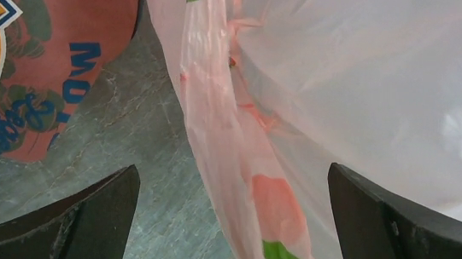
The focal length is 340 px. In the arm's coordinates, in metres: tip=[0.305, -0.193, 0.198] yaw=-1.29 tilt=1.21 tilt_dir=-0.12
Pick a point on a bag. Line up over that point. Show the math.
Bag: pixel (48, 6)
Spot straight below the gripper: (72, 178)
Error right in the image ≈ -0.045 m
Error up in the image ≈ 0.116 m
Image right, in the arm's axes = (cos(yaw), sin(yaw)) = (cos(-1.29), sin(-1.29)) = (0.277, -0.961)
Image up, in the arm's axes = (-sin(yaw), cos(yaw)) = (0.961, 0.277)
Move = error right * image right + error up * image up = -0.045 * (0.277, -0.961) + 0.116 * (0.961, 0.277) = (0.099, 0.075) m
Target = tip + move = (0.305, -0.193) + (0.099, 0.075) = (0.404, -0.118) m
Length of the move = sqrt(0.099^2 + 0.075^2) = 0.124 m
Lined up before the move (within 0.02 m)? 0.124 >= 0.02, so no
